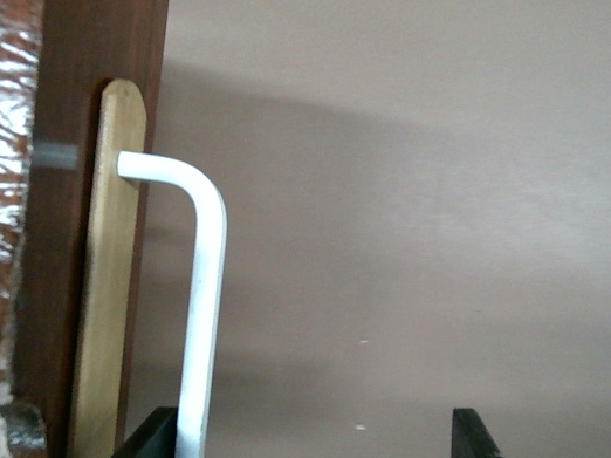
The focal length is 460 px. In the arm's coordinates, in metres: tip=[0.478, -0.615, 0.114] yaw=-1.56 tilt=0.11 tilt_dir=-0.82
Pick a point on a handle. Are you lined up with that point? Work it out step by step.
Handle: pixel (204, 327)
Going straight down, the gripper lands at: (315, 356)
Offset right in the image ≈ -0.033 m
Offset up in the image ≈ 0.044 m
Image right, in the arm's axes = (cos(yaw), sin(yaw)) = (cos(-1.56), sin(-1.56)) = (0.011, -1.000)
Image up, in the arm's axes = (-sin(yaw), cos(yaw)) = (1.000, 0.011)
Move = offset right * image right + offset up * image up = -0.033 * (0.011, -1.000) + 0.044 * (1.000, 0.011) = (0.044, 0.033) m
Target = tip + move = (0.478, -0.615) + (0.044, 0.033) = (0.522, -0.582) m
Distance to move = sqrt(0.044^2 + 0.033^2) = 0.055 m
Lined up (within 0.02 m)? 0.055 >= 0.02, so no
